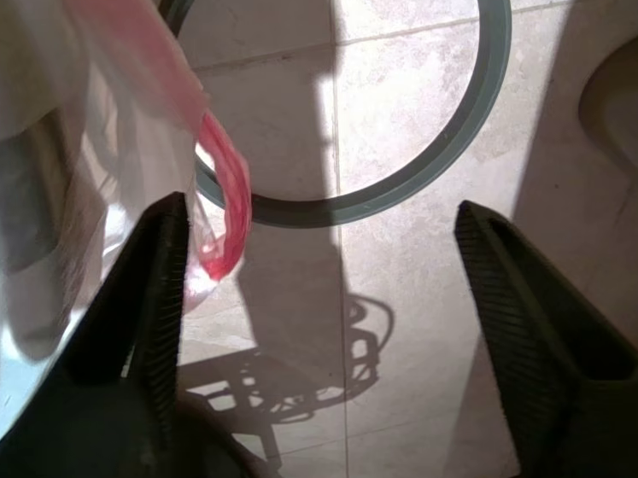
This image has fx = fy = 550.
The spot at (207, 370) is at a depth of sixty-one centimetres.
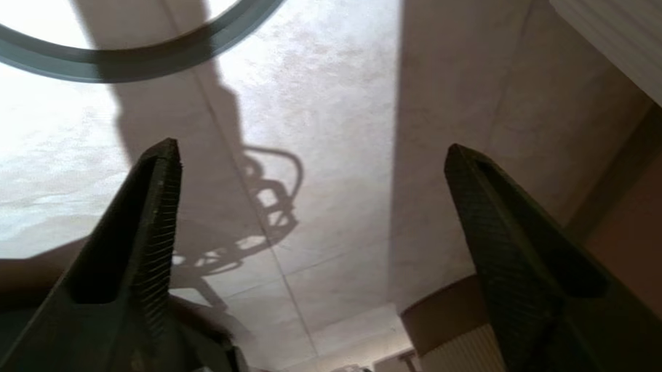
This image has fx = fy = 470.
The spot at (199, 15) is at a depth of thirty-three centimetres.
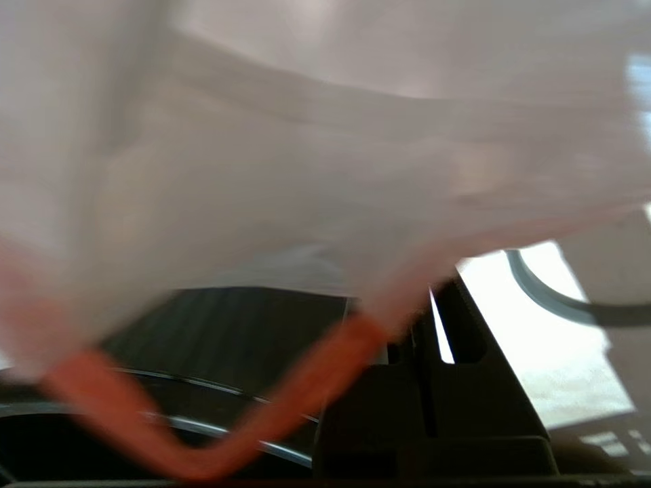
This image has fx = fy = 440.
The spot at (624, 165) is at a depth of thirty-four centimetres.
